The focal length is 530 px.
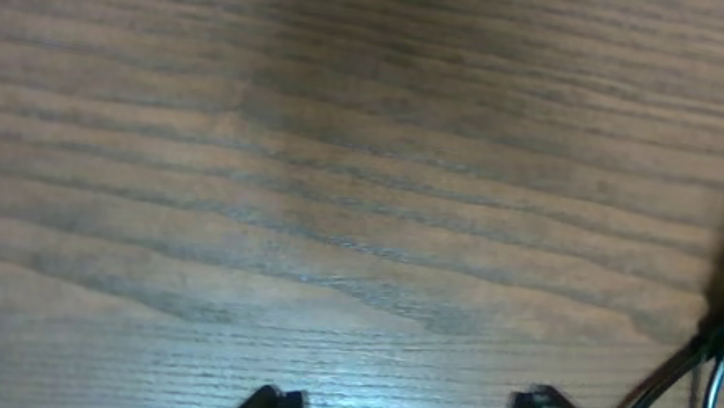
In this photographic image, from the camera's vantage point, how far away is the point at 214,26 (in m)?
0.177

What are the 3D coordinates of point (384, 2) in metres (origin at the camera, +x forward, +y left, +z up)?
(0.180, -0.008, 0.067)

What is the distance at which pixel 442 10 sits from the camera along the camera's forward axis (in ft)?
0.594

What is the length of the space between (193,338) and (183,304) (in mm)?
12

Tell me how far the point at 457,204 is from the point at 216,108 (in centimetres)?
8.7

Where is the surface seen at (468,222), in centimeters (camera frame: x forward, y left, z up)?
(18.6, -3.8, -0.7)

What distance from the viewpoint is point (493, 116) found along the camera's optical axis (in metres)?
0.184

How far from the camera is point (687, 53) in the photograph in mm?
187

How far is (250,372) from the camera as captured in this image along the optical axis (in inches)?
7.24

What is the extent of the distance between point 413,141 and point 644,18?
9.6 centimetres

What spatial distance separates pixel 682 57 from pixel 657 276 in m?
0.082

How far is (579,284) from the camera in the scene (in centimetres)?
18.9

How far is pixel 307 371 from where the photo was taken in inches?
7.29

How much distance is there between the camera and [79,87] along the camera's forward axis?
176mm

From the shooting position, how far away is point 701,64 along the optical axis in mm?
188

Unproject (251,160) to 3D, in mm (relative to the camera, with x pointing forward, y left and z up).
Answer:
(180, 36, 14)

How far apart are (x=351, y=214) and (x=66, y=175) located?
3.61 inches

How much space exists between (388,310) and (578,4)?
12.7cm
